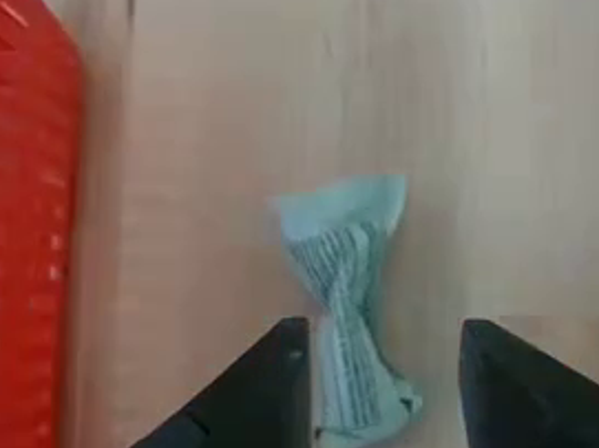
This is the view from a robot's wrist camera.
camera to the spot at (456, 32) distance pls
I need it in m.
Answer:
0.155 m
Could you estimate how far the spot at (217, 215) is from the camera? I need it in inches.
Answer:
6.5 in
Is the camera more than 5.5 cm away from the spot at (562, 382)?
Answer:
Yep
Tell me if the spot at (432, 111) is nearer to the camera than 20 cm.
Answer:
Yep
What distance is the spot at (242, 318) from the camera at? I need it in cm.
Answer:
16.0 cm
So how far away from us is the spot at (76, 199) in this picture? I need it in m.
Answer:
0.173 m
